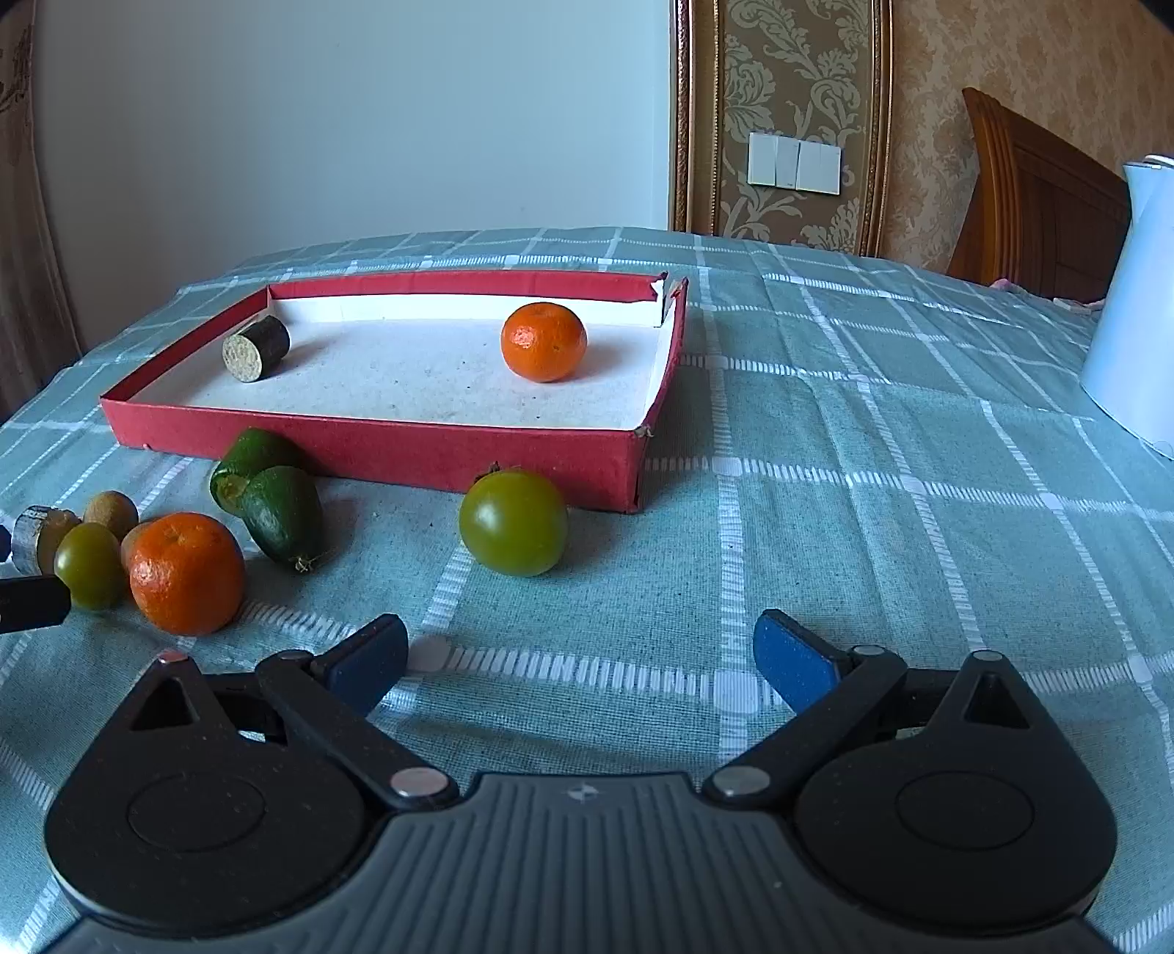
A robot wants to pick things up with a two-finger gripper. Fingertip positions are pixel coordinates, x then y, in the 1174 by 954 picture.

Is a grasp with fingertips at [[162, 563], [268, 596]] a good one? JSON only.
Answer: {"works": true}

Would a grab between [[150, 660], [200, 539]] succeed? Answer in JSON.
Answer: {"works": true}

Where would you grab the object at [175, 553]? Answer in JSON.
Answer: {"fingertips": [[109, 611], [294, 608]]}

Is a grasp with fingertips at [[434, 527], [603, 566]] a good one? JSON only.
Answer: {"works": true}

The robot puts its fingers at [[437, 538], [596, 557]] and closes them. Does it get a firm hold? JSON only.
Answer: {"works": true}

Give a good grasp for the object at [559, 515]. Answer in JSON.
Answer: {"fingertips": [[415, 519], [634, 564]]}

